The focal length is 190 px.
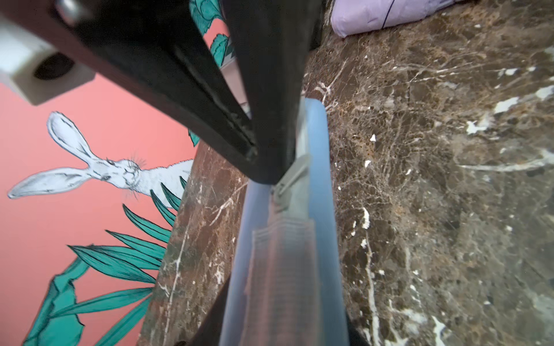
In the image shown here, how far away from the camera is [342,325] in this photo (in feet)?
0.20

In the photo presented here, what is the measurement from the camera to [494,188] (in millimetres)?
151

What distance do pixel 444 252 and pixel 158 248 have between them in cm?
60.0

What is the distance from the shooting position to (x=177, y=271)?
1.434 ft

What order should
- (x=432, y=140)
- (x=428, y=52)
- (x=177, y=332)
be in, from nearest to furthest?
1. (x=432, y=140)
2. (x=428, y=52)
3. (x=177, y=332)

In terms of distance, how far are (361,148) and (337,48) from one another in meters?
0.16

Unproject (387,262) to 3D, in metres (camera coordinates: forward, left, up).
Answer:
(0.184, -0.110, -0.084)

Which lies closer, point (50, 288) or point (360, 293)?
point (360, 293)

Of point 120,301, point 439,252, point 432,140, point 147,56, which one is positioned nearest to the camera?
point 147,56

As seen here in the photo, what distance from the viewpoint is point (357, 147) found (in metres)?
0.23

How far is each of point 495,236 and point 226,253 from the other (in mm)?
331

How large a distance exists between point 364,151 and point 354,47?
0.496ft

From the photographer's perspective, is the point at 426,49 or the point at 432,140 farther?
the point at 426,49

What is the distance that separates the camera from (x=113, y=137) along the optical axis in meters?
0.45

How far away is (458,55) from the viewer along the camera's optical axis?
0.622ft

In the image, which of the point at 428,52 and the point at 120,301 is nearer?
the point at 428,52

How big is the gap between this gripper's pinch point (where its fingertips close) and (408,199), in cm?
16.1

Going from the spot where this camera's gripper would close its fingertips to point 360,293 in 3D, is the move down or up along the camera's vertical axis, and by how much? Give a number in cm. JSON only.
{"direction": "down", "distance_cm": 6.6}

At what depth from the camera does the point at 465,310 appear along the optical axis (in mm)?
145

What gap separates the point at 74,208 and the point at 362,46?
61.6cm

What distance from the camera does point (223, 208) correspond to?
0.38 metres

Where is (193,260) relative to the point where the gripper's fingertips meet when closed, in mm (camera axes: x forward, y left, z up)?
(312, 165, -131)

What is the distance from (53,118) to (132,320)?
1.570 ft

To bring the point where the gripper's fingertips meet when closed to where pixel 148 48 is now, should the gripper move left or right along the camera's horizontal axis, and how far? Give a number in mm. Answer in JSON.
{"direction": "left", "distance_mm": 33}

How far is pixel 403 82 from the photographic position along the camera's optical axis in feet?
0.72

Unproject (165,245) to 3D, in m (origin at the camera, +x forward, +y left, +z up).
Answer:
(0.542, 0.297, -0.202)

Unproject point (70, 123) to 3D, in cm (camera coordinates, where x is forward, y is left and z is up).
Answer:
(40.5, 42.1, 8.7)
